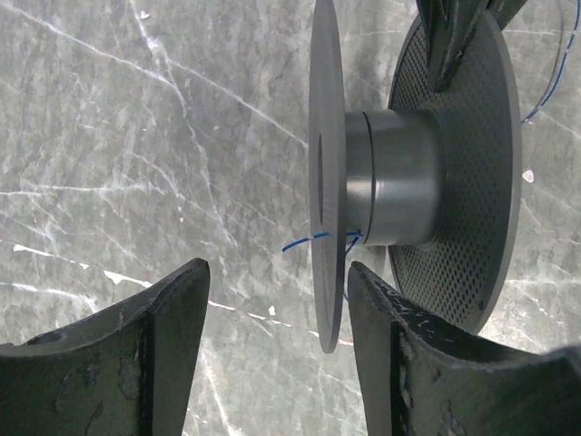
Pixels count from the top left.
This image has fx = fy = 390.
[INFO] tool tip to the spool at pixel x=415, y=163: 0.097 m
